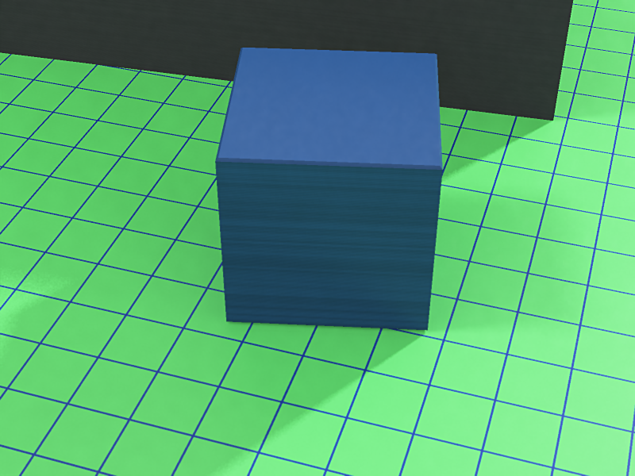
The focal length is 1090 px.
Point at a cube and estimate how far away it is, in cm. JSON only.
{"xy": [330, 188], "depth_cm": 30.6}
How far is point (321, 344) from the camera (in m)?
0.335
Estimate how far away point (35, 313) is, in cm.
34.5
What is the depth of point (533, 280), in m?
0.358
